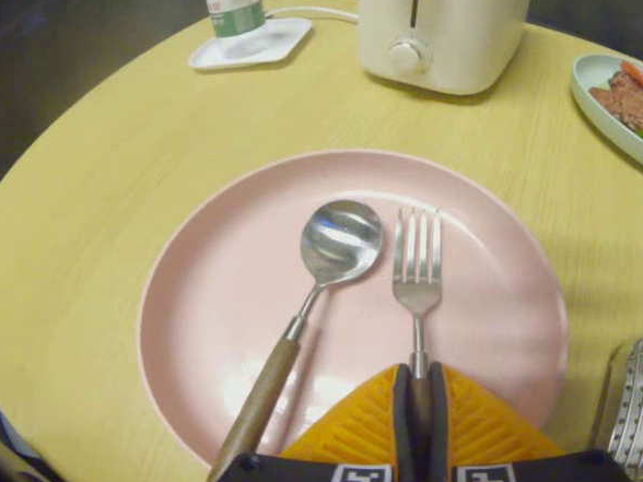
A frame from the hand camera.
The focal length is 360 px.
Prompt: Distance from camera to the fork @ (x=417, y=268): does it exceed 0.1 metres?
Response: yes

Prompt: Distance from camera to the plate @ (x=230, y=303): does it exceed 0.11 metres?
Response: yes

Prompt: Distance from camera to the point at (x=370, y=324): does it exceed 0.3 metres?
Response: no

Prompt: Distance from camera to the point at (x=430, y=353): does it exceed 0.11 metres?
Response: yes

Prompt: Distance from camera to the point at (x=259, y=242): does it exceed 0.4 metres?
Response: no

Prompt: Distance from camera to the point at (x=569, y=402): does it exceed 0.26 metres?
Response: no

